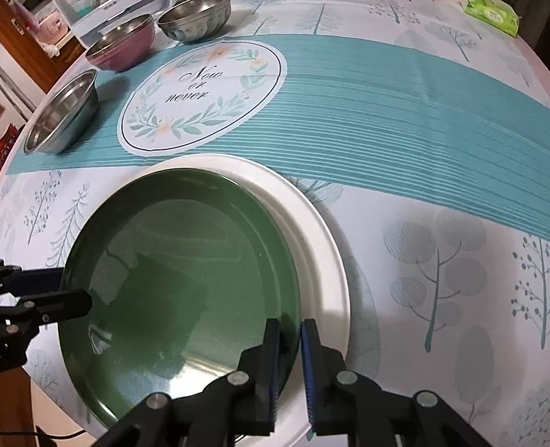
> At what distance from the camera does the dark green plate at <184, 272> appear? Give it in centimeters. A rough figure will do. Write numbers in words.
Sixteen centimetres
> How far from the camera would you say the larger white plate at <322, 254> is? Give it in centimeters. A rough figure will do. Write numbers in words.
Fifteen centimetres
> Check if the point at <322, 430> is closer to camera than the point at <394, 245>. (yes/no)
Yes
